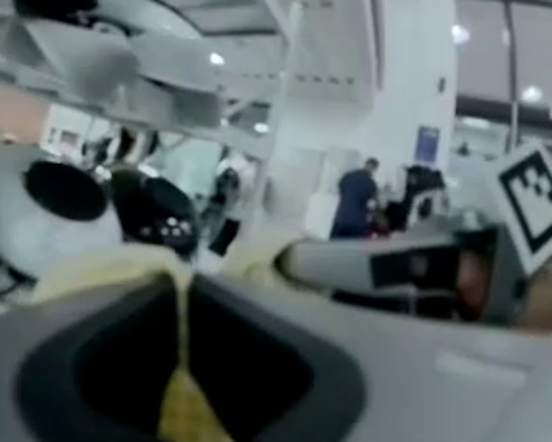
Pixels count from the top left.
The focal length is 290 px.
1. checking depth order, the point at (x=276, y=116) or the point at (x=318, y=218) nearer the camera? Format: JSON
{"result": "point at (x=276, y=116)"}
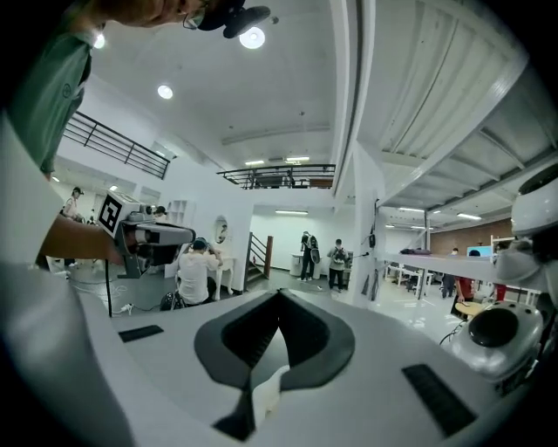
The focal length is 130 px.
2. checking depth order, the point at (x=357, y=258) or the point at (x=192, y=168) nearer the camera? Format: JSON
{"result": "point at (x=357, y=258)"}
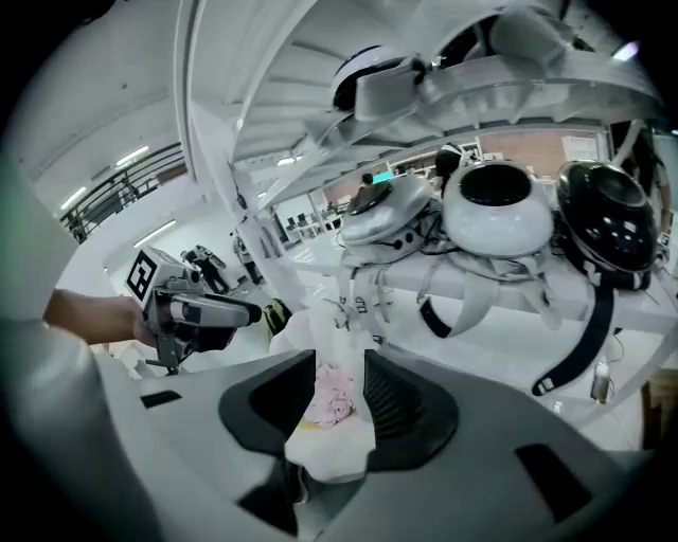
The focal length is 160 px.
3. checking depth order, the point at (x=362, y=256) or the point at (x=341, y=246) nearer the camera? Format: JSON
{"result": "point at (x=362, y=256)"}
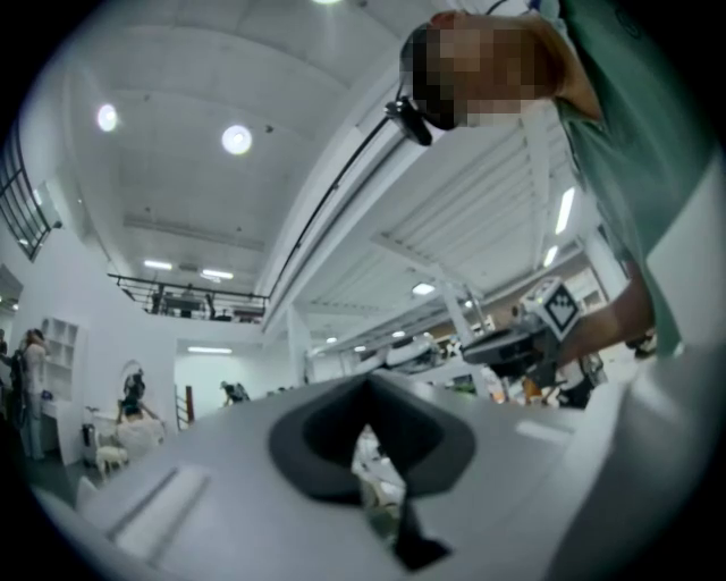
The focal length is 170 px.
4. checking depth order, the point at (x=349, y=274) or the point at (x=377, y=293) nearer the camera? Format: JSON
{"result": "point at (x=349, y=274)"}
